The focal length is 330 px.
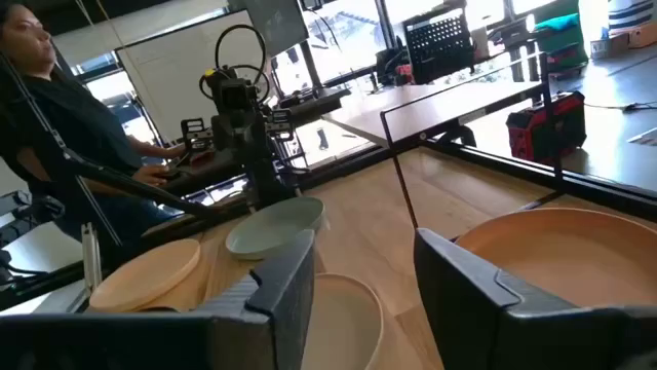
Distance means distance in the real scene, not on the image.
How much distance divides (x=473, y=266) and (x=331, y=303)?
1.055ft

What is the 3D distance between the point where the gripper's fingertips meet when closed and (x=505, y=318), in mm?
54

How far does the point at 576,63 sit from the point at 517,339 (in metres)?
4.762

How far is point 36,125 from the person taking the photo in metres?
0.607

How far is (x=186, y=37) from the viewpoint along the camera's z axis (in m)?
2.826

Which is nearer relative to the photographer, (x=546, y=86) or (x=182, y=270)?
(x=546, y=86)

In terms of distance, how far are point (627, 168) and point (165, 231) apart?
8.270 feet

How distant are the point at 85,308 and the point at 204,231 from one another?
9.84 inches

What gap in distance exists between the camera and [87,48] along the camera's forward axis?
2.838m

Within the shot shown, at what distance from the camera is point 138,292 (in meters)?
0.551

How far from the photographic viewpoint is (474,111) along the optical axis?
36.8 cm

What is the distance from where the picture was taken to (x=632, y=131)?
2412 millimetres

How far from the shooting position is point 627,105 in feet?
9.056

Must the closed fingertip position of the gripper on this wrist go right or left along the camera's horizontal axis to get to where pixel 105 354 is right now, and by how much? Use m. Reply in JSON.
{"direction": "left", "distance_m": 0.036}

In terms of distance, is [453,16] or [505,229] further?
[453,16]

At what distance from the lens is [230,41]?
2719 millimetres

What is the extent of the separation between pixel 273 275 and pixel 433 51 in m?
2.673

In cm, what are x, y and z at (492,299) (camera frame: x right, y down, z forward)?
(3.0, 2.2, 6.3)

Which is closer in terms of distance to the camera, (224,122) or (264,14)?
(224,122)

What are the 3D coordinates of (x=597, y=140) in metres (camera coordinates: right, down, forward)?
(1.974, -0.337, 2.467)

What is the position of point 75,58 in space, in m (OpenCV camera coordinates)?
(-2.236, -1.095, 2.835)

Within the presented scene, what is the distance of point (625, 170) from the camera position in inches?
78.57

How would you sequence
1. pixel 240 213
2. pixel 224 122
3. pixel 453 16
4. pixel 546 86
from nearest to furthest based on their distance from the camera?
pixel 546 86
pixel 224 122
pixel 240 213
pixel 453 16

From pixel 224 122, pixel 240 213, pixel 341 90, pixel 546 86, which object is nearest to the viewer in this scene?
pixel 546 86

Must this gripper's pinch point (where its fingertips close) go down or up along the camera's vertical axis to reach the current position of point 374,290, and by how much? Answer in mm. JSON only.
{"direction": "down", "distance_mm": 100}

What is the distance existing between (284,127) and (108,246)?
480 millimetres

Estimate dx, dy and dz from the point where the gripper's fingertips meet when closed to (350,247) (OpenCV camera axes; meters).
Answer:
(0.012, 0.070, 0.367)
